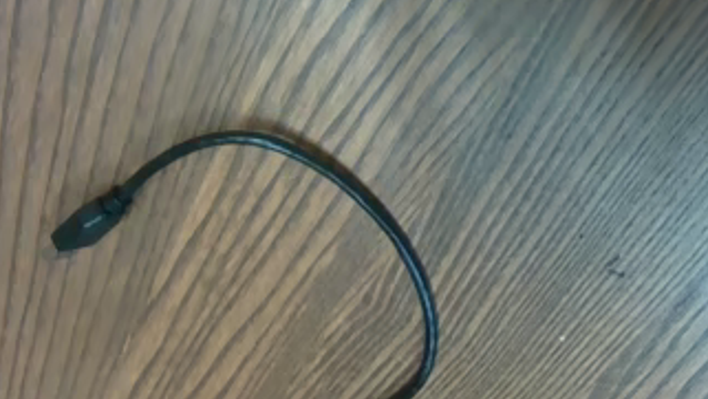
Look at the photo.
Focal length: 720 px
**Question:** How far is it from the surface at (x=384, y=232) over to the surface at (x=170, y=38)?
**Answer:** around 9.9 centimetres

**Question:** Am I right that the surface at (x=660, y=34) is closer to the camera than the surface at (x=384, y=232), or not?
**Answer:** yep

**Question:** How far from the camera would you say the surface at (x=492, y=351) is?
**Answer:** around 27.0 centimetres

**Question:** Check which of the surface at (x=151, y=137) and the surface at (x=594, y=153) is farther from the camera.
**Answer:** the surface at (x=151, y=137)

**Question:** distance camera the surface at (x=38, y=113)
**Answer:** around 27.8 centimetres

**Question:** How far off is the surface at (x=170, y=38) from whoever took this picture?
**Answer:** around 25.0 centimetres

